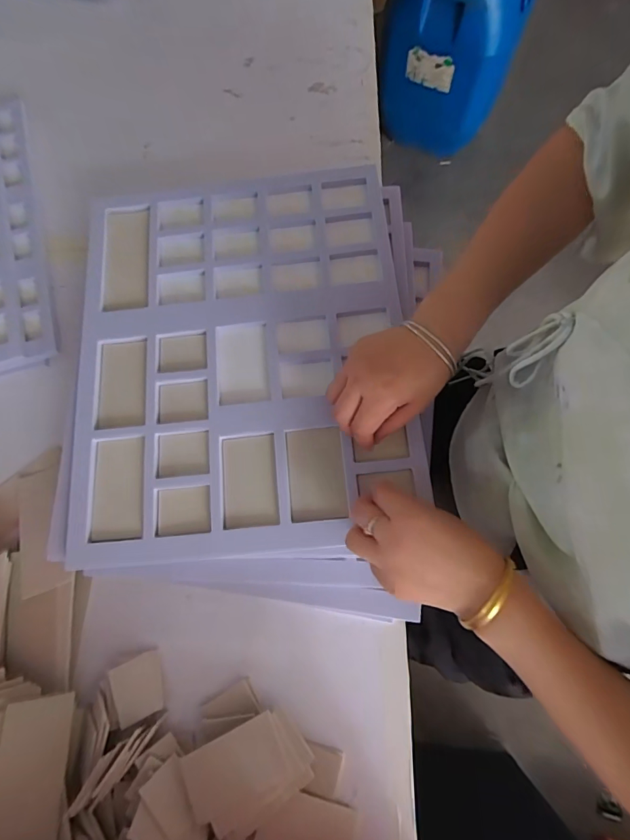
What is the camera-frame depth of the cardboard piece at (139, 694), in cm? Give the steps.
Edge pixels: (131, 658), (145, 718)
Real size parallel to the image plane ≈ 6.2 cm
Size in the image = sqrt((145 - 131)^2 + (718 - 658)^2) = 62 px
Focal length ≈ 410 px
Depth = focal length * real size / size in the image = 410 * 6.2 / 62 = 41.0 cm
